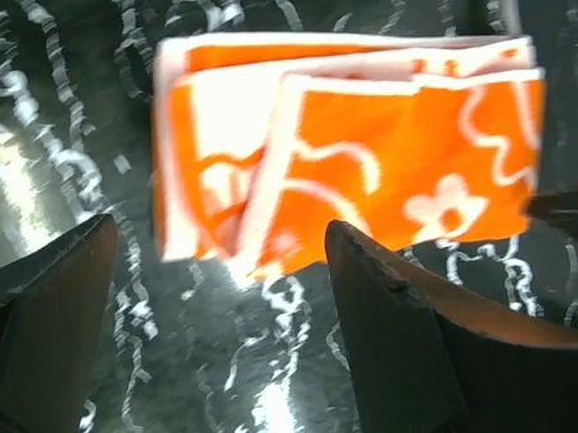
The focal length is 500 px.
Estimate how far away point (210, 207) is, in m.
0.274
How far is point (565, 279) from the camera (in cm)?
38.4
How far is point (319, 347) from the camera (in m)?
0.349
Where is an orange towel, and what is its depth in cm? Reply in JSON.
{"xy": [289, 132], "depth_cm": 28.3}
